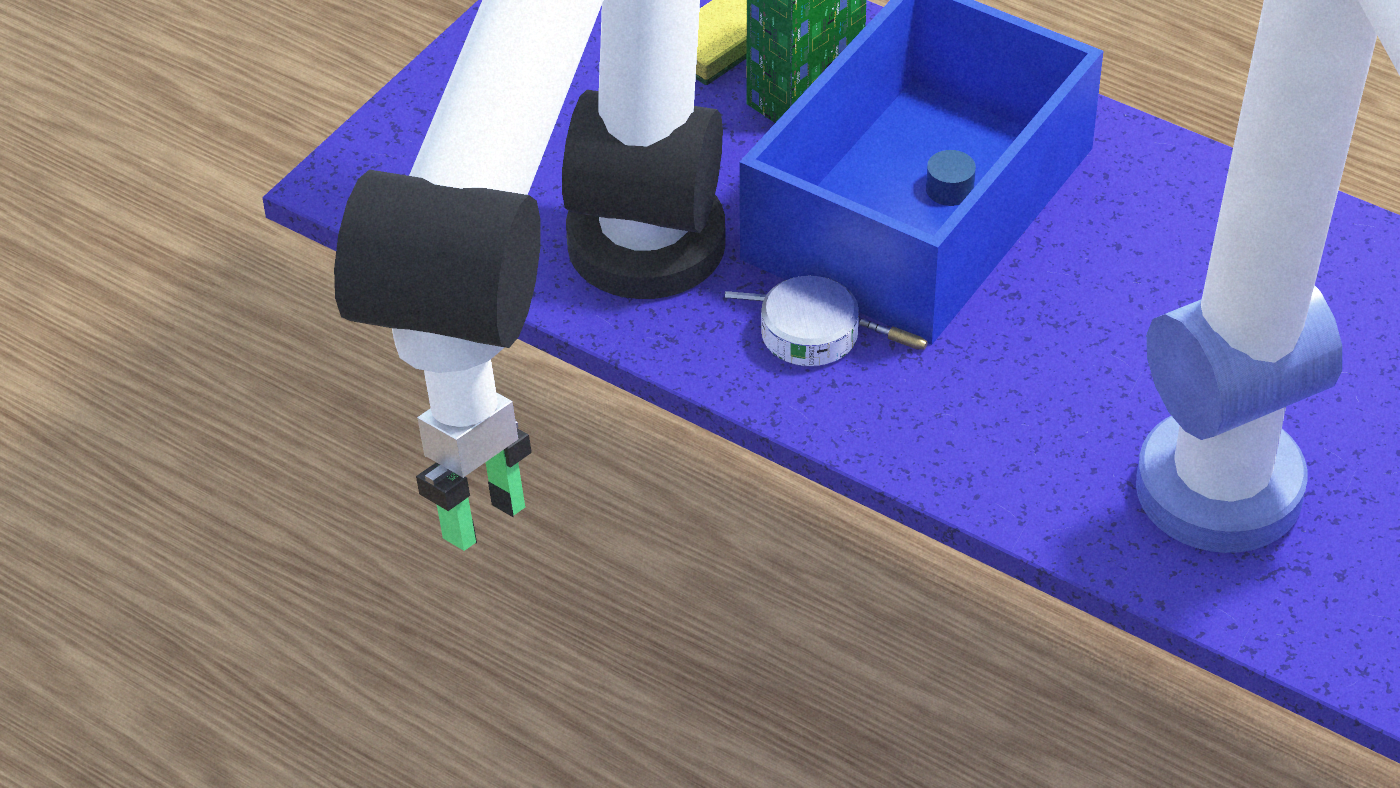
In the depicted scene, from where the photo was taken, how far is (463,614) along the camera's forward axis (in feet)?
10.637

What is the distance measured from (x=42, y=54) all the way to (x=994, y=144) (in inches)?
65.75

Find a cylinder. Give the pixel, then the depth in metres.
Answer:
[950, 177], 2.649 metres

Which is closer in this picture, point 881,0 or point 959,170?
point 959,170

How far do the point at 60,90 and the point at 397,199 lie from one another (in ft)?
6.402

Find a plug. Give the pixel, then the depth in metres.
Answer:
(897,335), 2.545 metres

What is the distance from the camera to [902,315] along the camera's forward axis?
2.547 meters

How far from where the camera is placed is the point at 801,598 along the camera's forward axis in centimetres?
325.0

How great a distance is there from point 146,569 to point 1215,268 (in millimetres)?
1513

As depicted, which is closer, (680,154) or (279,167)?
(680,154)

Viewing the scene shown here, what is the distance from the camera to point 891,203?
2.668 metres

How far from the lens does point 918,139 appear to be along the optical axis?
2727mm

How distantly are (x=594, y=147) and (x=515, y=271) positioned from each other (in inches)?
19.36

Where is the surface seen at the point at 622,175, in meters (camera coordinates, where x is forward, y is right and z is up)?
(2.513, -0.067, 0.189)

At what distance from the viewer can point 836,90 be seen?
2633 mm

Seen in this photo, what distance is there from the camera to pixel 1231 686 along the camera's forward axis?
315.8 centimetres

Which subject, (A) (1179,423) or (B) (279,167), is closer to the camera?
(A) (1179,423)

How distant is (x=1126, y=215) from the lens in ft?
8.718

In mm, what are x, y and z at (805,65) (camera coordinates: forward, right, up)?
(2692, 98, 305)
